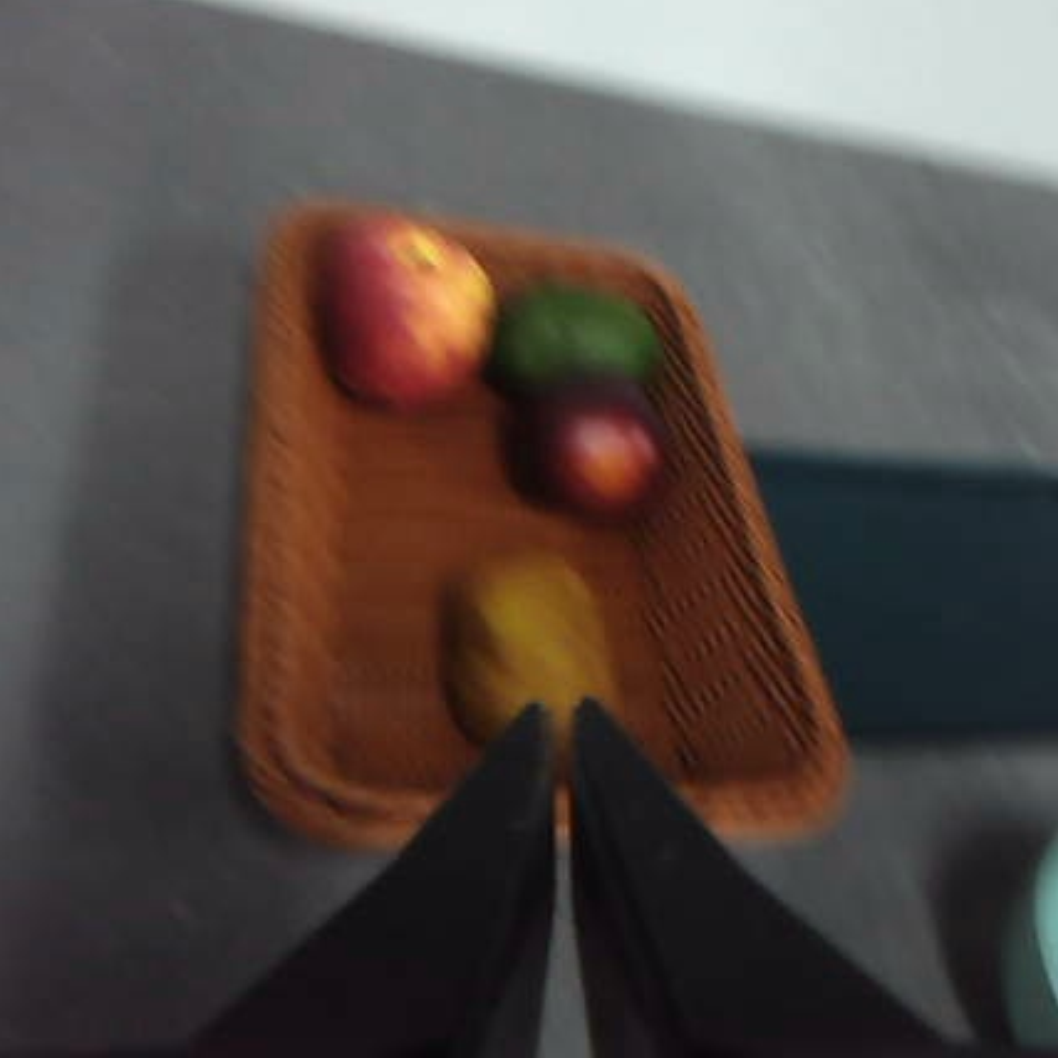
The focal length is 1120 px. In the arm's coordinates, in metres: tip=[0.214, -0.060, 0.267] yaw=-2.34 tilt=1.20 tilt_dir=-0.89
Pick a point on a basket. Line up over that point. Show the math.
Basket: pixel (325, 687)
Where the gripper would land: below the image
Gap right in the image: about -0.018 m
Gap up in the image: about 0.161 m
Image right, in the arm's axes = (cos(yaw), sin(yaw)) = (cos(-2.34), sin(-2.34)) = (-0.696, -0.718)
Image up, in the arm's axes = (-sin(yaw), cos(yaw)) = (0.718, -0.696)
Move = gap right * image right + gap up * image up = -0.018 * (-0.696, -0.718) + 0.161 * (0.718, -0.696) = (0.128, -0.099) m
New position = tip + move = (0.214, -0.060) + (0.128, -0.099) = (0.342, -0.159) m
Distance to move = sqrt(0.128^2 + (-0.099)^2) = 0.162 m
Lined up before the move (within 0.02 m)? 0.162 >= 0.02, so no
